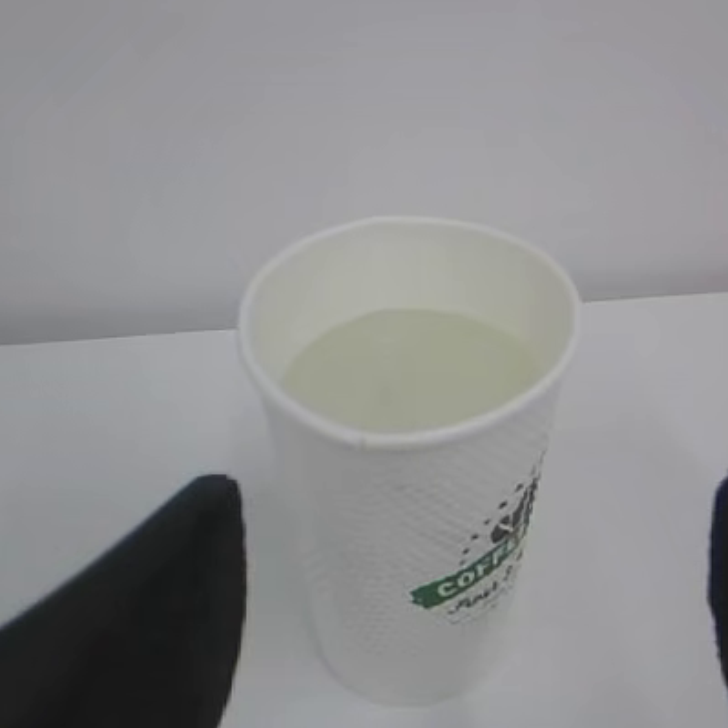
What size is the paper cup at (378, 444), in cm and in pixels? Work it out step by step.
True span ≈ 12.8 cm
Opposite edges: (326, 662), (433, 220)
Apparent span = √((433 - 326)² + (662 - 220)²) = 455 px
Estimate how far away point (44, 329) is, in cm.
40.3
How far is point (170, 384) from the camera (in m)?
0.368
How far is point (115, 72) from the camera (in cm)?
33.9
